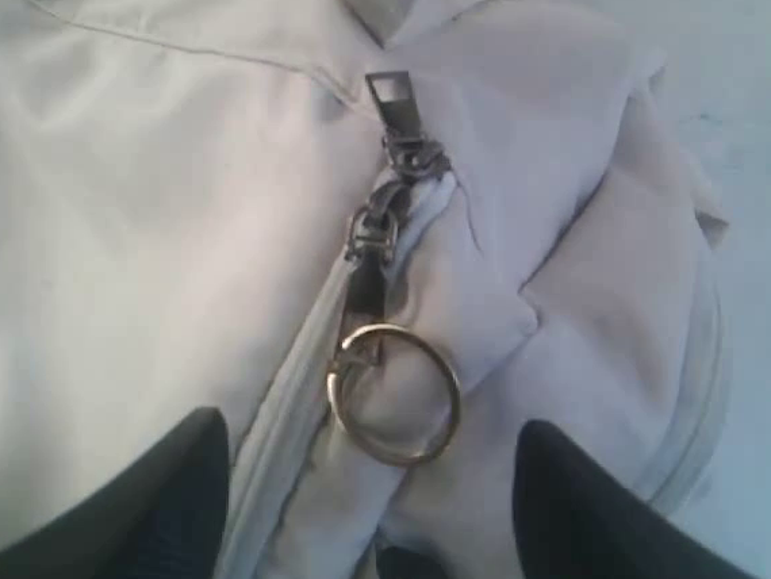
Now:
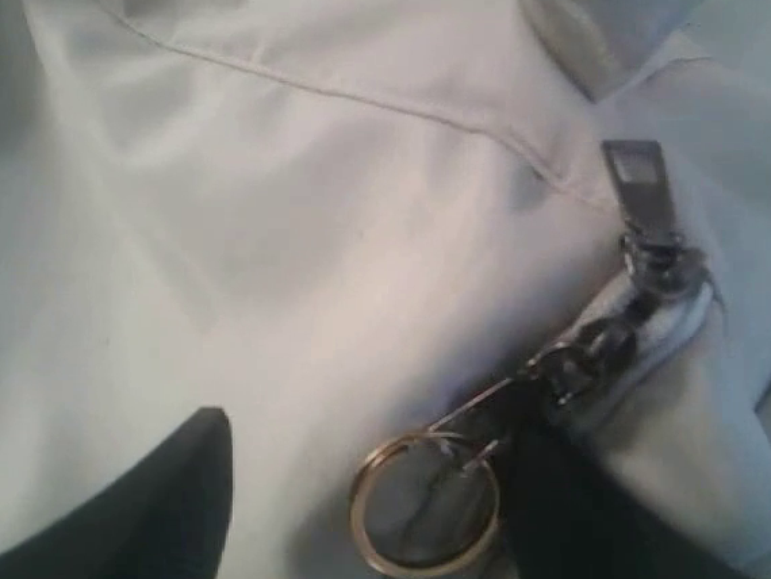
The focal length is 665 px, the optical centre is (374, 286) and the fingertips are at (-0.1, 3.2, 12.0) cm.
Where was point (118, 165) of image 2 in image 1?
[38, 130]
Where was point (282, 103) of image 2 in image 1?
[162, 63]
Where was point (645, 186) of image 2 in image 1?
[399, 102]
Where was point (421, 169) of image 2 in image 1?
[263, 105]
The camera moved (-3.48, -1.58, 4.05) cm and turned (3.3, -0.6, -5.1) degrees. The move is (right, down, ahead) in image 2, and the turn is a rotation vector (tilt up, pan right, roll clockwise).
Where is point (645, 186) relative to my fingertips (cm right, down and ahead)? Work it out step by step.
In image 1: (399, 102)
Lens distortion: small
Without the rotation = (399, 102) rotated by (-3.3, 0.6, 5.1) degrees = (420, 146)
Shift in x = 420 − 645 = -225 px
Pixels from centre = 420 − 374 = 46 px
Depth = (focal length × move right − pixels from centre × move ahead) / shift = (665 × (-3.48) − 46 × 4.05) / (-225) = (-2314.2 − 186.3) / (-225) = -2500.5 / (-225) = 11.1 cm
Right of the camera = (x − centre x) × depth / focal length = (645 − 374) × 11.1 / 665 = 4.5 cm
Down from the camera = (y − centre y) × depth / focal length = (186 − 286) × 11.1 / 665 = -1.7 cm
From the fingertips = (right, down, depth) − fingertips = (4.5, -1.7, 11.1) − (-0.1, 3.2, 12.0) = (4.6, -4.9, -0.9) cm
Would closing now pinch that exact spot? no
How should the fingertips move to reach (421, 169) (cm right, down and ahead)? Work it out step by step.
In image 1: (263, 105)
Lens distortion: small
Without the rotation = (263, 105) rotated by (-3.3, 0.6, 5.1) degrees = (286, 137)
Shift in x = 286 − 421 = -135 px
Pixels from centre = 286 − 374 = -88 px
Depth = (focal length × move right − pixels from centre × move ahead) / shift = (665 × (-3.48) − (-88) × 4.05) / (-135) = (-2314.2 − (-356.4)) / (-135) = -1957.8 / (-135) = 14.5 cm
Right of the camera = (x − centre x) × depth / focal length = (421 − 374) × 14.5 / 665 = 1.0 cm
Down from the camera = (y − centre y) × depth / focal length = (169 − 286) × 14.5 / 665 = -2.6 cm
From the fingertips = (right, down, depth) − fingertips = (1.0, -2.6, 14.5) − (-0.1, 3.2, 12.0) = (1.1, -5.8, 2.5) cm
Would closing now pinch that exact spot? no
